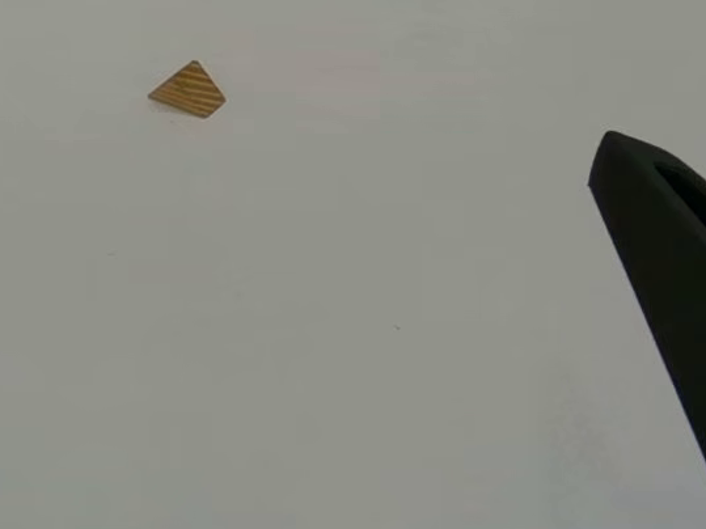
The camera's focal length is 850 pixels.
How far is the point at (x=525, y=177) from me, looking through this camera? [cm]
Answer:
Roughly 51.2 cm from the viewpoint.
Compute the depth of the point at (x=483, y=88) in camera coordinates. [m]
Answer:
Depth: 0.575 m.
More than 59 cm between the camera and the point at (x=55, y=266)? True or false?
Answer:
false
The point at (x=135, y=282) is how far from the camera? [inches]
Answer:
Its depth is about 17.0 in.
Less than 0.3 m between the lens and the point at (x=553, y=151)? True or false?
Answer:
false
